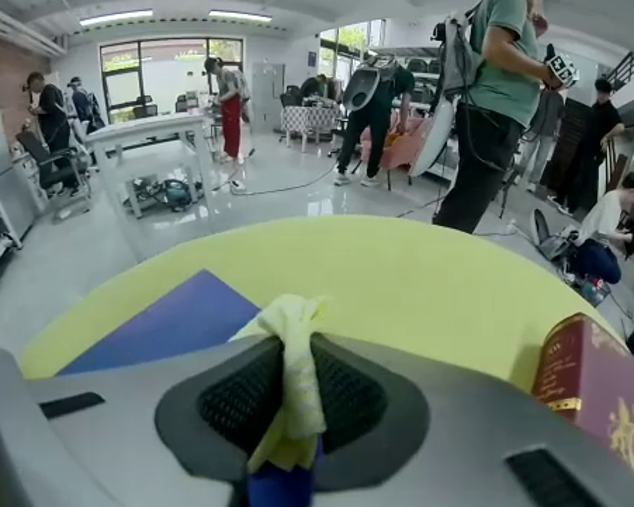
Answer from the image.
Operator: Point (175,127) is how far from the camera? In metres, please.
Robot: 0.801
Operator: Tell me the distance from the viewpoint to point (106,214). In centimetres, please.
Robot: 151.0
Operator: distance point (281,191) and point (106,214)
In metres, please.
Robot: 1.854
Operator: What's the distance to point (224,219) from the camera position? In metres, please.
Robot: 1.628
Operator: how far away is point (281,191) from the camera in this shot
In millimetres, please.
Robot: 2126
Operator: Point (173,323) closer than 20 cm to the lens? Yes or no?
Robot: yes
